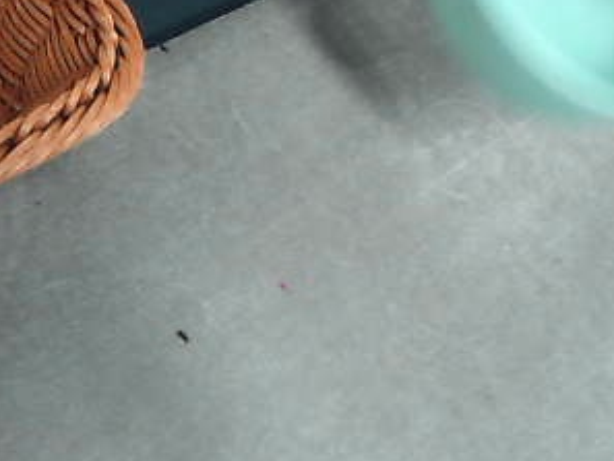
<question>How much more remote from the camera is point (182, 13) than point (149, 451)? Measure in inches. Digits only.</question>
<answer>2.7</answer>
<question>How far does point (182, 13) sit from point (381, 63)? Measure in inches. Digits only.</question>
<answer>3.4</answer>
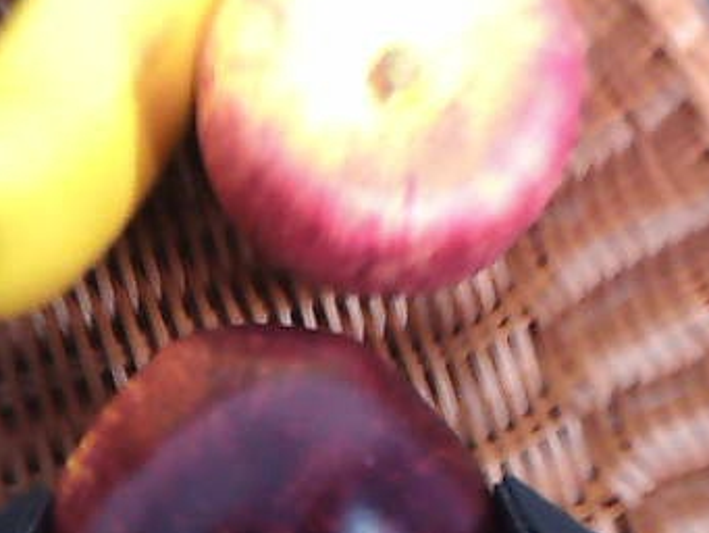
<question>How much more remote from the camera is point (439, 103) than point (429, 415)? Measure in inches. Digits only.</question>
<answer>1.6</answer>
<question>How far does point (429, 415) sit from point (512, 282)? Measure in inches. Digits only.</question>
<answer>4.3</answer>
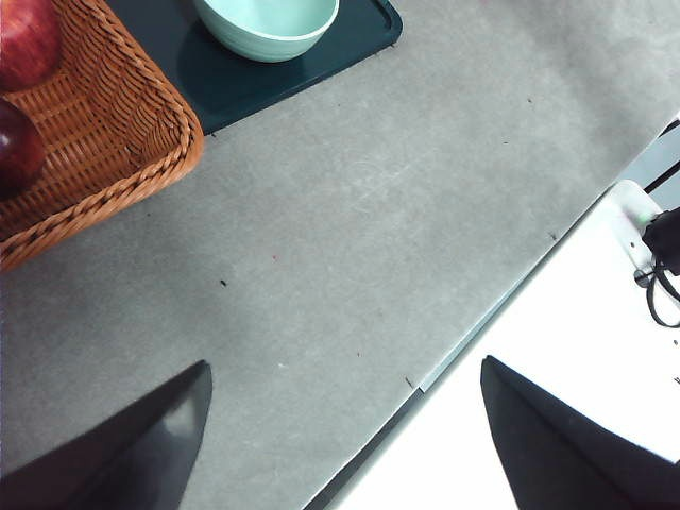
<question>How much more remote from the camera is point (47, 434) than point (636, 466)? Measure in inches. Digits only.</question>
<answer>8.3</answer>
<question>How far does point (636, 466) sit from point (151, 442)? Measure in inches. Digits only.</question>
<answer>3.3</answer>
